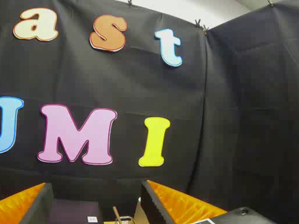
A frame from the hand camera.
less depth (the point at (100,5) vs the point at (29,167)) ... point at (29,167)
less depth (the point at (204,178) vs the point at (72,93)) ... point at (72,93)
Euclidean distance the point at (100,143) to the point at (204,178) (cm) ... 64.2
the point at (72,93) ↔ the point at (110,83) distance (cm) ... 17.6
the point at (100,5) to the point at (121,24) dist (cm) ... 17.6
the point at (100,143) distance from viewpoint (cm) ... 78.3
the point at (121,24) z-depth (cm) ... 84.6
